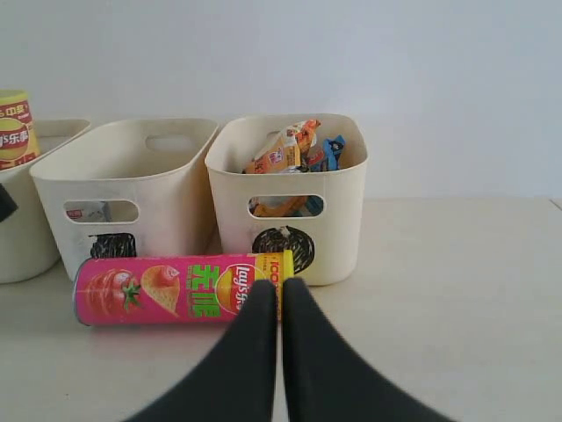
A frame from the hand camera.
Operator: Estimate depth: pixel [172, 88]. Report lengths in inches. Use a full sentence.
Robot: The depth of pixel [172, 88] is 25.0 inches.
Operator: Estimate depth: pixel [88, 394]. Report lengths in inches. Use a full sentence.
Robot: The depth of pixel [88, 394] is 14.5 inches.
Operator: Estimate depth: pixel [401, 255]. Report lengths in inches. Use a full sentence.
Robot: The depth of pixel [401, 255] is 21.2 inches.
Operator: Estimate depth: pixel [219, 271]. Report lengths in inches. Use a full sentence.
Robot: The depth of pixel [219, 271] is 16.3 inches.
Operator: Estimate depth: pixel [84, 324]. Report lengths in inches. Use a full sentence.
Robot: The depth of pixel [84, 324] is 16.9 inches.
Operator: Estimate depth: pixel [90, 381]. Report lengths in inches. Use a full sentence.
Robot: The depth of pixel [90, 381] is 15.0 inches.
